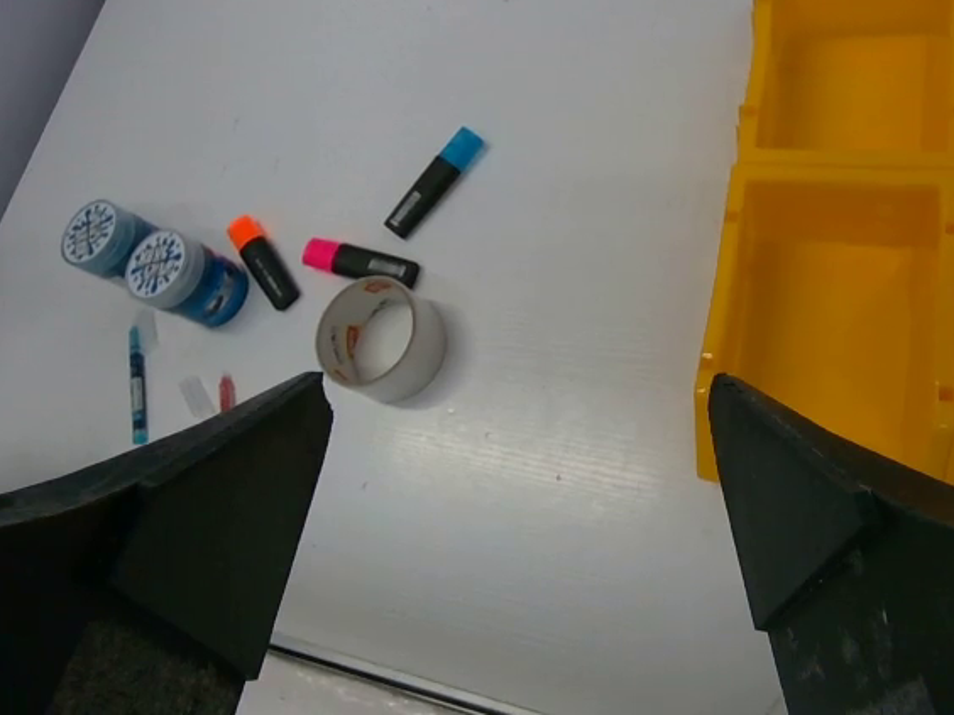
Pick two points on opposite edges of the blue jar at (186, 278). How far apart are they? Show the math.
Real size: about 5.8 cm
Edge pixels: (172, 311), (202, 245)
Size in pixels = sqrt((202 - 172)^2 + (311 - 245)^2) = 72 px
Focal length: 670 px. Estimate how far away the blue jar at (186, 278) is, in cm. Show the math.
Depth = focal length * real size / size in pixels = 670 * 5.8 / 72 = 54.0 cm
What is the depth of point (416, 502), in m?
0.463
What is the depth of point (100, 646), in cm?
7.5
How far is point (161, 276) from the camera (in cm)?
52.2
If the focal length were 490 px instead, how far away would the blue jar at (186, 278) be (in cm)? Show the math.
Depth = focal length * real size / size in pixels = 490 * 5.8 / 72 = 39.5 cm
